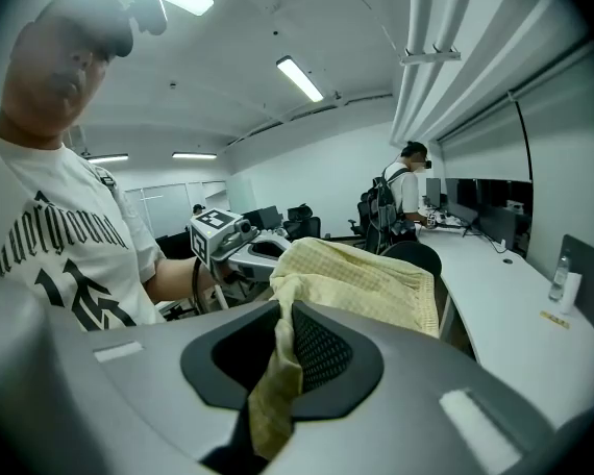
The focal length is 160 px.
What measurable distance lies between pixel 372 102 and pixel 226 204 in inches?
194.63

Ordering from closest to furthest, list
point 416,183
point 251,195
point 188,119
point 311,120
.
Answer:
point 416,183, point 188,119, point 311,120, point 251,195

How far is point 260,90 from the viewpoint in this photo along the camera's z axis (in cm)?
214.5

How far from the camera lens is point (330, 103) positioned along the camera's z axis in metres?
2.900

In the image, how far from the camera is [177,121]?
230.4 cm

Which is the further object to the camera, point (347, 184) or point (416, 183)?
point (347, 184)

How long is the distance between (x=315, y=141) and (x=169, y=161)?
146.32 inches

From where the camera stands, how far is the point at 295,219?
2.073 meters

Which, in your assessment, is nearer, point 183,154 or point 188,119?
point 188,119

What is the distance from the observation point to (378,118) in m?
2.688

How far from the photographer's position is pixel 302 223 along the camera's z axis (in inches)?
81.33

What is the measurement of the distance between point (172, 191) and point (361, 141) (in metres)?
4.676

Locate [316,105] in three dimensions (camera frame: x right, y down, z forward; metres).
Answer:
(0.483, -3.062, 2.974)

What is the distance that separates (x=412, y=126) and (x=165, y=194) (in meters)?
5.278

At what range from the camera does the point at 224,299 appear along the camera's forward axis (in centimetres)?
147.0

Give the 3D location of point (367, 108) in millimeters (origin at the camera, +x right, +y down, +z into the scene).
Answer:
(1602, -2822, 2710)

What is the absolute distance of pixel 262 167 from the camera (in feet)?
13.556

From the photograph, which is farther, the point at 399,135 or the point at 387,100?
the point at 387,100

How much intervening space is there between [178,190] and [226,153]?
2.108 metres

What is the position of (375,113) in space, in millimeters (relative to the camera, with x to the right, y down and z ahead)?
(1764, -2692, 2674)

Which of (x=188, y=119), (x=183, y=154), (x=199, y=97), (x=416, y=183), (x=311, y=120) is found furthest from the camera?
(x=311, y=120)

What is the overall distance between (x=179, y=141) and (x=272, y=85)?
113.51 inches

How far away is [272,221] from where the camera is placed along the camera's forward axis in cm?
294.6
